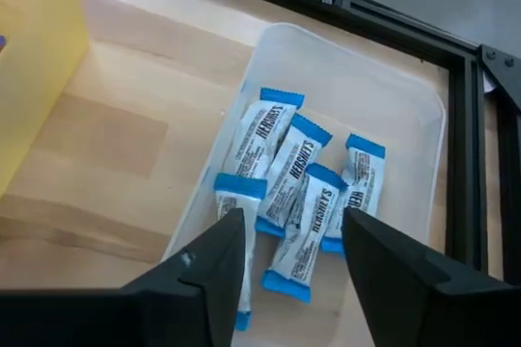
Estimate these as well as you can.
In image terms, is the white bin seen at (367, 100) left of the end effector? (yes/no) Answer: No
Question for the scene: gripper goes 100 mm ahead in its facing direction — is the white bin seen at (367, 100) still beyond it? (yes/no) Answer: Yes
